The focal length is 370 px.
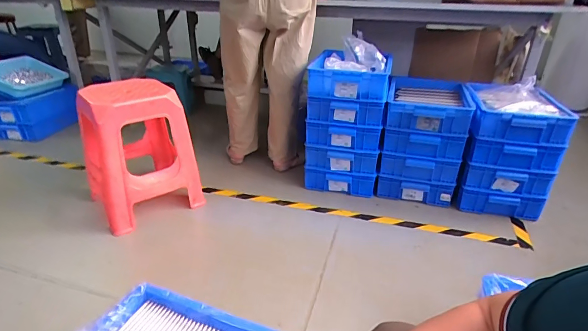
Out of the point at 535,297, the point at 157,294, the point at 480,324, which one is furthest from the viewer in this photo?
the point at 157,294

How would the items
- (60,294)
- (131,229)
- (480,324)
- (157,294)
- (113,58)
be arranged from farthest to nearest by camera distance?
(113,58) > (131,229) > (60,294) > (157,294) > (480,324)

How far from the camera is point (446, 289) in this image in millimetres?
1153

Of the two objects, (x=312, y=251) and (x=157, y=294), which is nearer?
(x=157, y=294)

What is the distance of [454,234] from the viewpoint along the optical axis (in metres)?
1.334

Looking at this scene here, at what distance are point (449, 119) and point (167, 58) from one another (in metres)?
1.850

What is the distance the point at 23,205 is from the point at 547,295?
5.214ft

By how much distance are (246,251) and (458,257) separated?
693 mm

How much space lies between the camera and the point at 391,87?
1.535 meters

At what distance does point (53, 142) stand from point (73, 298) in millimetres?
1072

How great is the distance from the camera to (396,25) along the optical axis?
1.670 meters

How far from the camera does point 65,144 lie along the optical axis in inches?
71.56

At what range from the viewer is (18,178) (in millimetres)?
1484

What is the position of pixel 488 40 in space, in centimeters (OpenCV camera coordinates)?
(114.5, -73.8, 221.0)

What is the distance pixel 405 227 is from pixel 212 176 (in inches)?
30.53

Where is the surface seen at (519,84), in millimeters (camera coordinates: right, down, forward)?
(955, -343, 1584)

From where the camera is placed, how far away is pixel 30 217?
1.321 meters

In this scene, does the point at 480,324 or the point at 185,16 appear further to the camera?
the point at 185,16

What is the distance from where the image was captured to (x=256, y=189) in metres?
1.561

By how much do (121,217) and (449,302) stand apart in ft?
3.524

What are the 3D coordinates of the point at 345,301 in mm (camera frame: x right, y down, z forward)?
(148, 390, 1073)

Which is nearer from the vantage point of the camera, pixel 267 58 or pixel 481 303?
pixel 481 303

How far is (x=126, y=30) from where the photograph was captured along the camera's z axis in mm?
2334
